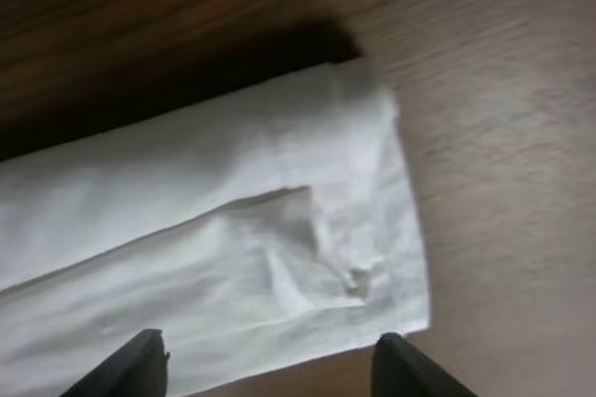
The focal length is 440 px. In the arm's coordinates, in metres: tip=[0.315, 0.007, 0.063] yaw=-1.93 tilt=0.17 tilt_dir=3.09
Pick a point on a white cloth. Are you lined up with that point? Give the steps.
White cloth: at (211, 223)
Going straight down, the gripper lands at: (260, 198)
Gap right in the picture: about -0.017 m
Gap up in the picture: about -0.011 m
Picture right, in the arm's axes = (cos(yaw), sin(yaw)) = (cos(-1.93), sin(-1.93)) = (-0.352, -0.936)
Picture up, in the arm's axes = (-sin(yaw), cos(yaw)) = (0.936, -0.352)
Move = gap right * picture right + gap up * picture up = -0.017 * (-0.352, -0.936) + (-0.011) * (0.936, -0.352) = (-0.004, 0.020) m
New position = tip + move = (0.315, 0.007) + (-0.004, 0.020) = (0.311, 0.027) m
Length of the move = sqrt((-0.004)^2 + 0.020^2) = 0.02040 m
Lined up (within 0.02 m)? 0.02040 >= 0.02, so no
